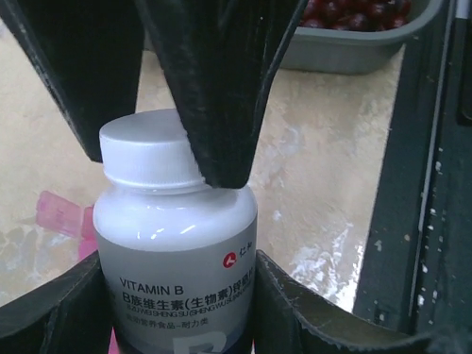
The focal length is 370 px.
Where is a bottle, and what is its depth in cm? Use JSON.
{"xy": [176, 236], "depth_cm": 9.6}
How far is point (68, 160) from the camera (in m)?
0.35
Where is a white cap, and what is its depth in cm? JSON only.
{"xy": [146, 152], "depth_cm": 9.2}
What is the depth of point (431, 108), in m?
0.34
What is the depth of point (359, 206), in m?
0.30
